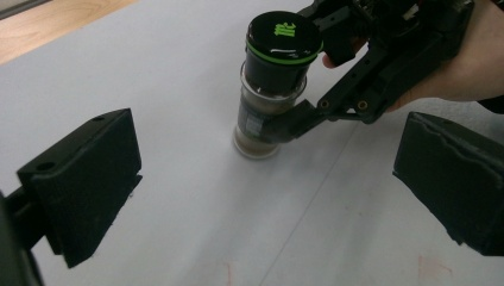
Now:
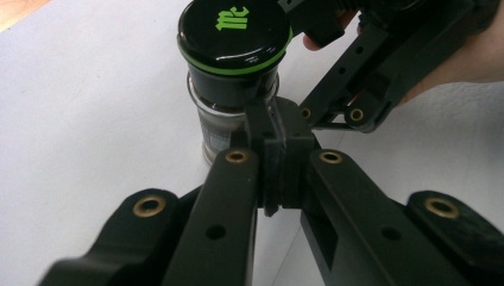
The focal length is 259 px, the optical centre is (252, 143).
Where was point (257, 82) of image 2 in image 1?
[294, 74]
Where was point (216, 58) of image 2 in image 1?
[271, 51]
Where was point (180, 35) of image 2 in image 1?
[248, 35]
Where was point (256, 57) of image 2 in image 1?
[296, 55]
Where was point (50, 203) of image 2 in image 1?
hidden
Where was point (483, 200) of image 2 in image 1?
hidden
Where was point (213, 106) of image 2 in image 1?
[258, 90]
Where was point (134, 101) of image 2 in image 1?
[178, 94]
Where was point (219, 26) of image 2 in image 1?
[276, 33]
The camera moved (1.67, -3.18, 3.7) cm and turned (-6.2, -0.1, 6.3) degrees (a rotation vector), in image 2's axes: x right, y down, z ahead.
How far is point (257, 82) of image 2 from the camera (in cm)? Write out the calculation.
In image 1: (294, 74)
Lens distortion: small
Corrected for the turn = (294, 74) rotated by (6.2, 0.1, -6.3) degrees = (286, 39)
Disparity in y = 39 − 82 = -43 px
Pixels from centre = 39 − 143 = -104 px
Depth = (focal length × move down − pixels from centre × move ahead) / disparity = (259 × (-3.18) − (-104) × 3.7) / (-43) = (-823.62 − (-384.8)) / (-43) = -438.82 / (-43) = 10.2 cm
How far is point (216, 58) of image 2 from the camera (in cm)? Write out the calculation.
In image 1: (271, 51)
Lens distortion: small
Corrected for the turn = (271, 51) rotated by (6.2, 0.1, -6.3) degrees = (260, 16)
Disparity in x = 260 − 216 = 44 px
Pixels from centre = 260 − 252 = 8 px
Depth = (focal length × move right − pixels from centre × move ahead) / disparity = (259 × 1.67 − 8 × 3.7) / 44 = (432.53 − 29.6) / 44 = 402.93 / 44 = 9.2 cm
